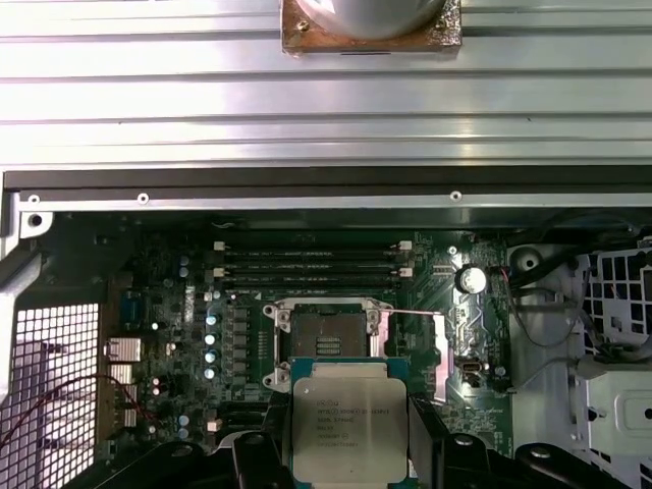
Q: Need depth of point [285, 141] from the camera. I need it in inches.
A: 13.8 inches
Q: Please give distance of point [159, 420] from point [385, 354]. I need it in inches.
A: 7.2 inches
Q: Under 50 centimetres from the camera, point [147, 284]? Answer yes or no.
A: Yes
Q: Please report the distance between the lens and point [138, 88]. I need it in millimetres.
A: 357 millimetres
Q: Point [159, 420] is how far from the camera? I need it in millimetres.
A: 311 millimetres
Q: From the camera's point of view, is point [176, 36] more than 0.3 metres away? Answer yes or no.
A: Yes
